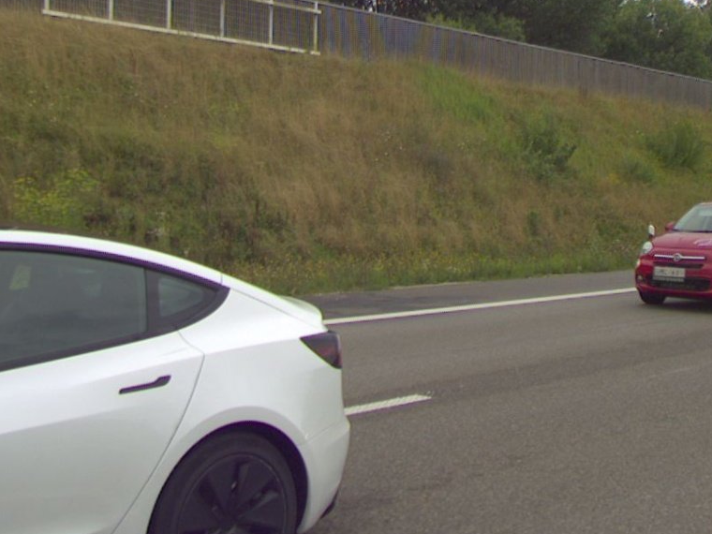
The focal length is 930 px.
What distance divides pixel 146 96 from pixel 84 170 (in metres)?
4.08

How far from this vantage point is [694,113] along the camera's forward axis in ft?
160

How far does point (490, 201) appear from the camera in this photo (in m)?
27.8

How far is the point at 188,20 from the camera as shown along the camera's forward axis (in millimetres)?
28721

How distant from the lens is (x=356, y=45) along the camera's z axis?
34127 millimetres

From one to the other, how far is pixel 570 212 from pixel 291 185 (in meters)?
10.7

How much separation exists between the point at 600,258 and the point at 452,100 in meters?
12.5

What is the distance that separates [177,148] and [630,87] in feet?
106

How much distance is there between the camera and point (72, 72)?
2274 cm

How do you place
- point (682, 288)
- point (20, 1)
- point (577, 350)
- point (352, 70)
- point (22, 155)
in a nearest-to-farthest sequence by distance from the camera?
point (577, 350)
point (682, 288)
point (22, 155)
point (20, 1)
point (352, 70)

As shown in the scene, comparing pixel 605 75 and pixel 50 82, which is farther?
pixel 605 75

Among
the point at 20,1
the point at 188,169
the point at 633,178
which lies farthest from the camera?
the point at 633,178

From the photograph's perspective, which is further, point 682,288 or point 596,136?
point 596,136

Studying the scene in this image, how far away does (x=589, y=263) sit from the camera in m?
22.9

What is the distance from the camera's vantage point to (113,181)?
2031 centimetres

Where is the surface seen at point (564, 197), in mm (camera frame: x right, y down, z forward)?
(6556, -2156, 29940)

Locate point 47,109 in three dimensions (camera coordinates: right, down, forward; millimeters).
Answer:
(-7126, -3497, 20824)

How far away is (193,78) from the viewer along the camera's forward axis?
25.4 meters

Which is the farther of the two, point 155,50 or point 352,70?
point 352,70

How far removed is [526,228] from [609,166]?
10602mm

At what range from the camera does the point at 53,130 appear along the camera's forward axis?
2059cm

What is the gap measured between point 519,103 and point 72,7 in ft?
60.1

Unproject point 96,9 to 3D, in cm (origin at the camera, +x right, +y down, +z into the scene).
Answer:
(-760, -722, 2624)
